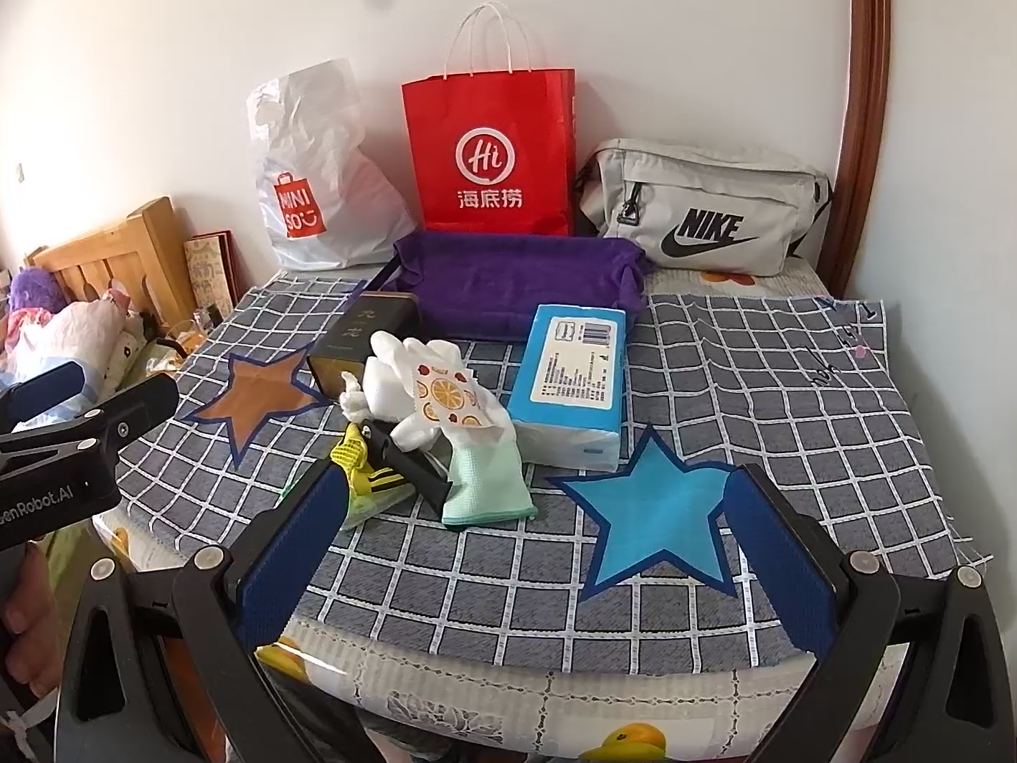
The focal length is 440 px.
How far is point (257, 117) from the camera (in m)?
0.49
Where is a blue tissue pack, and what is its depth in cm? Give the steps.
Position in the image: (565, 407)
Endpoints: (515, 383), (623, 390)
Size in the image = sqrt((623 - 515)**2 + (390 - 383)**2) = 108 px
True size ~ 8.9 cm
Depth = focal length * true size / size in the image = 440 * 8.9 / 108 = 36.3 cm
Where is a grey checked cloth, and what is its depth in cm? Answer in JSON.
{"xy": [780, 385], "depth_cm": 40.9}
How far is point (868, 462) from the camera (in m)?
0.32
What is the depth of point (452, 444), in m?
0.32
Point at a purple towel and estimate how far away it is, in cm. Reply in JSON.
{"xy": [478, 287], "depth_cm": 58.4}
